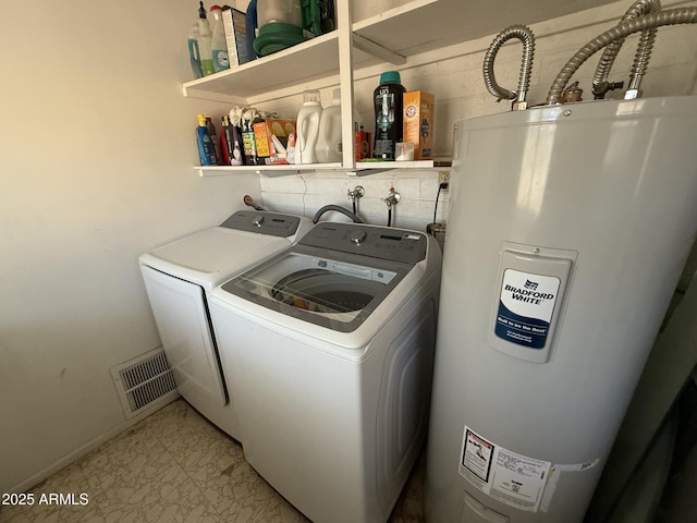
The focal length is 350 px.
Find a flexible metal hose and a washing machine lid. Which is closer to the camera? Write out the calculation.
Flexible metal hose: pixel (524, 64), depth ≈ 80.1 cm
Washing machine lid: pixel (333, 274), depth ≈ 132.5 cm
Depths: 80.1 < 132.5
Answer: flexible metal hose
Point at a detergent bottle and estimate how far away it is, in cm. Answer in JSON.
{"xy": [307, 128], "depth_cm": 134.8}
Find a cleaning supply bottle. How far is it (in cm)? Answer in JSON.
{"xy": [388, 116], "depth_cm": 118.6}
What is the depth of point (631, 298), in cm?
71.2
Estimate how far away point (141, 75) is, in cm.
148.3
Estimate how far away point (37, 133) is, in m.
1.265
